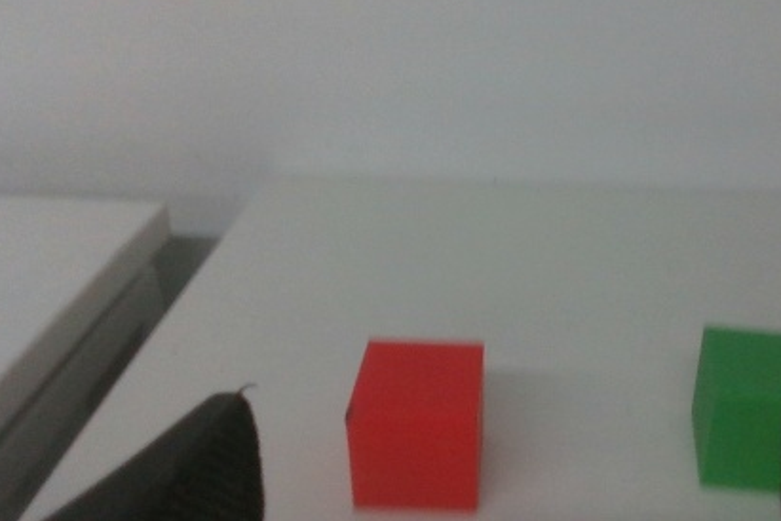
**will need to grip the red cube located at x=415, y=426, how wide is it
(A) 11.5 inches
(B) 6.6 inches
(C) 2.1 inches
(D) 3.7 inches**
(C) 2.1 inches

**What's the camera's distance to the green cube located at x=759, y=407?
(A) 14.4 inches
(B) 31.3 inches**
(A) 14.4 inches

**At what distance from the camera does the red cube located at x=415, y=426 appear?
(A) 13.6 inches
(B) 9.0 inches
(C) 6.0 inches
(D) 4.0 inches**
(A) 13.6 inches

